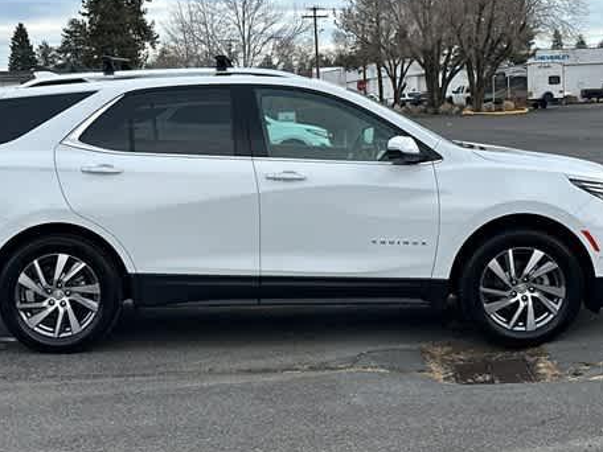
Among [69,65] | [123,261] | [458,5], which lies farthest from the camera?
[458,5]

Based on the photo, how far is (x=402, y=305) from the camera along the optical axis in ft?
22.1

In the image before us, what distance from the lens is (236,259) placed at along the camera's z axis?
5.90 meters

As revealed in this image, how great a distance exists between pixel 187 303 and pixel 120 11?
6013cm

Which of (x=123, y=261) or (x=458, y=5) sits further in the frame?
(x=458, y=5)

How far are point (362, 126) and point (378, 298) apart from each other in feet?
3.78

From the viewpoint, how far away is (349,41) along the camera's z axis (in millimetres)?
64263

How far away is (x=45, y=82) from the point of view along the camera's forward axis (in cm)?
625

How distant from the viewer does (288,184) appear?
5846 mm

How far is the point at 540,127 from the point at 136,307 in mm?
38370

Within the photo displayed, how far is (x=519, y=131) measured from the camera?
3927 centimetres

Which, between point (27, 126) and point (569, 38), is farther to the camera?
point (569, 38)

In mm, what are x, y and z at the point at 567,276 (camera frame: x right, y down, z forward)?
(1758, 334, 5999)

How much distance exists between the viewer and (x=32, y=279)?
5873 mm

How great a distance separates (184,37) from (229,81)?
106 ft

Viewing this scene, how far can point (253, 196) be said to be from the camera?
5841mm

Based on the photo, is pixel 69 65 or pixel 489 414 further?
pixel 69 65

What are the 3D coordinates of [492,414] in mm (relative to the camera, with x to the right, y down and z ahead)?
(1020, 1006, 4869)

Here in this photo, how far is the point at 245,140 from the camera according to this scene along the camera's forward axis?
5966 millimetres

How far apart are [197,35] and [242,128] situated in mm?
31040

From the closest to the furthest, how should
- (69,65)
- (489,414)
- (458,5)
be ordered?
(489,414) → (69,65) → (458,5)

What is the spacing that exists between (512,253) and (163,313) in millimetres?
2842

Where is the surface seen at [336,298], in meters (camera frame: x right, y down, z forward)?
(0.23, 0.48, 5.98)
